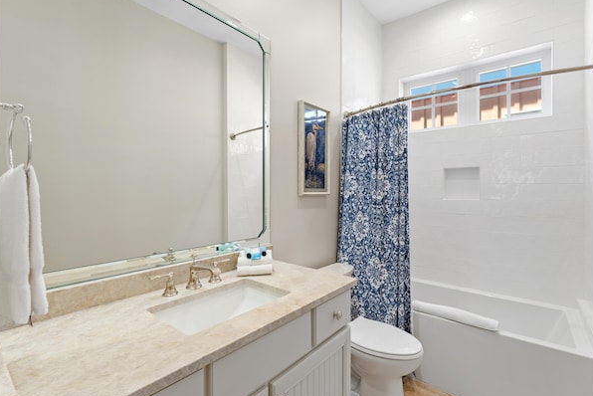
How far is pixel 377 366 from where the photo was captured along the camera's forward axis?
154 cm

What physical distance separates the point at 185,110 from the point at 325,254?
1.43m

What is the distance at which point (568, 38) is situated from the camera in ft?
6.71

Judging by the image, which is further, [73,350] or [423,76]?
[423,76]

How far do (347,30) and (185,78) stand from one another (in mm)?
1697

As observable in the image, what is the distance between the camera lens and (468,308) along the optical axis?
2382 mm

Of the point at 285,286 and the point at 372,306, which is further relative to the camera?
the point at 372,306

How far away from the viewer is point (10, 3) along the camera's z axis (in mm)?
856

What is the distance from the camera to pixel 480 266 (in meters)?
2.39

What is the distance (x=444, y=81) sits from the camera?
2698mm

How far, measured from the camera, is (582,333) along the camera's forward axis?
1.67m

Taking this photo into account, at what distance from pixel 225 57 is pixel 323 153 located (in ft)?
3.17

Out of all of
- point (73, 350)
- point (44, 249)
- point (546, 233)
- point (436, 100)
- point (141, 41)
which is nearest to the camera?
point (73, 350)

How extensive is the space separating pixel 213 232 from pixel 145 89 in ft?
2.20

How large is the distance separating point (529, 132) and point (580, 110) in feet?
1.02

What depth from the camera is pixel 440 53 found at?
260 cm

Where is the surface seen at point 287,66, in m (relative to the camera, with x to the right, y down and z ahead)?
(-0.06, -0.83, 1.81)

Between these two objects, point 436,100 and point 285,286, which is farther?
point 436,100

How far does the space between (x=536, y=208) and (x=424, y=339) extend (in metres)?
1.33

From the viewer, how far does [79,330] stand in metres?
0.81

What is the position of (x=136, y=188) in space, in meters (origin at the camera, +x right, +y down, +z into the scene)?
(-0.61, -0.04, 1.13)

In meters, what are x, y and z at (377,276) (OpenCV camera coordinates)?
(0.59, 0.56, 2.06)

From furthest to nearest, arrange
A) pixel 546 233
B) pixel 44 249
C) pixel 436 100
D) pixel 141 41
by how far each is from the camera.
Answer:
pixel 436 100
pixel 546 233
pixel 141 41
pixel 44 249
